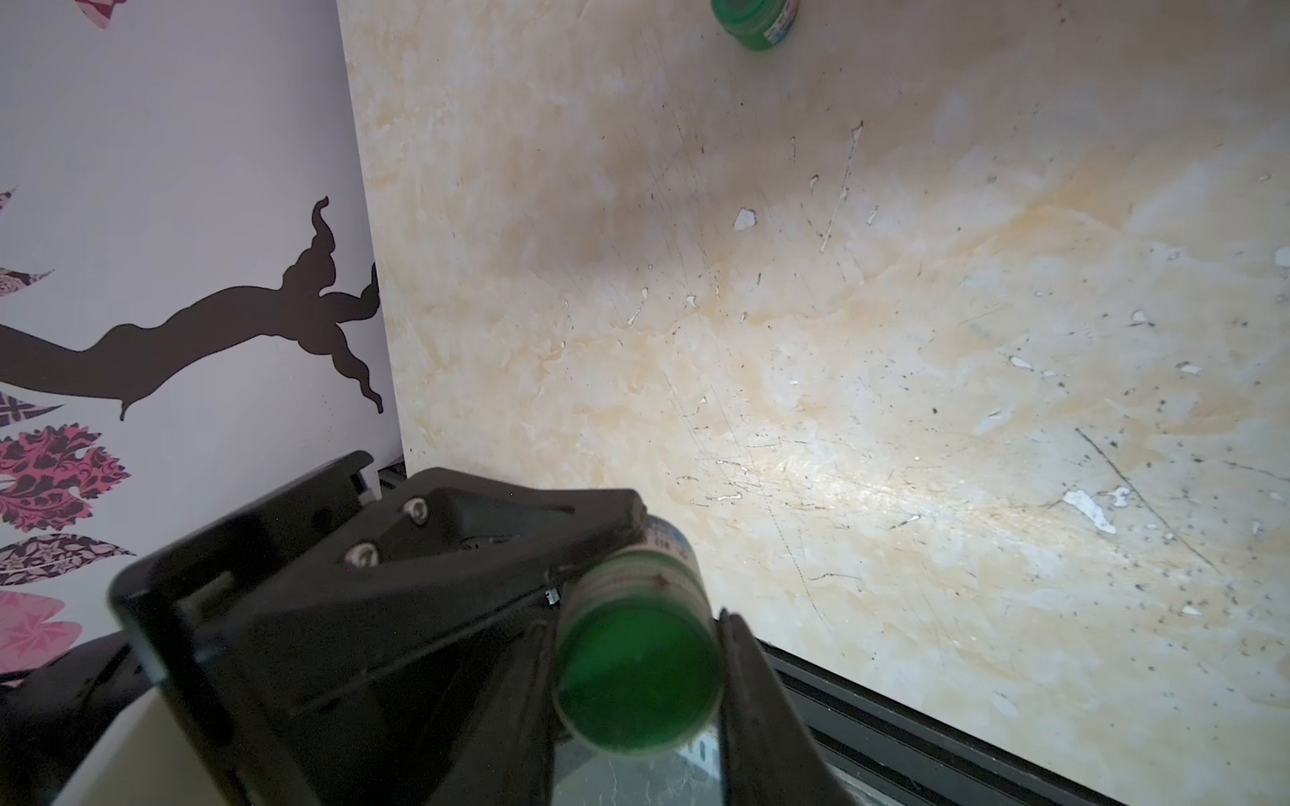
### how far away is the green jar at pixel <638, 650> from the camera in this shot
Approx. 8.3 centimeters.

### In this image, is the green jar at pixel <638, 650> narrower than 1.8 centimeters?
No.

